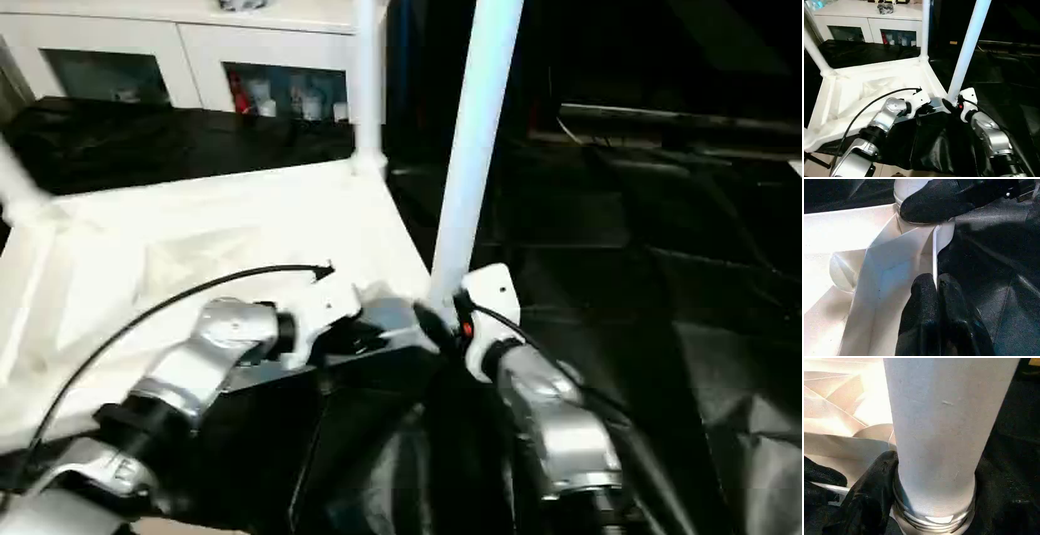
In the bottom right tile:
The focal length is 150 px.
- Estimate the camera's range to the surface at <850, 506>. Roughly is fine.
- Looks like 0.06 metres.
